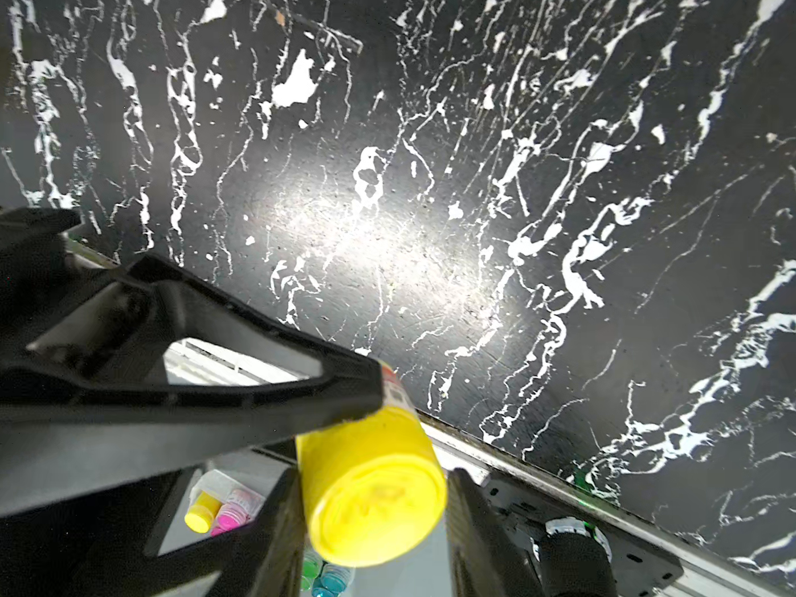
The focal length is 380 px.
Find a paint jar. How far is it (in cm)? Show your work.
Pixel: (367, 465)
Endpoints: (338, 424), (401, 554)
Span in the image = sqrt((401 - 338)**2 + (554 - 424)**2) = 144 px
Real span ~ 3.2 cm
Distance from the camera = focal length * real span / span in the image = 380 * 3.2 / 144 = 8.4 cm
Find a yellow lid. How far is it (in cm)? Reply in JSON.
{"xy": [204, 510], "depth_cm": 45.5}
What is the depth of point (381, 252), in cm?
31.7
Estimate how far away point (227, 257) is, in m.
0.355
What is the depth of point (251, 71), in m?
0.285
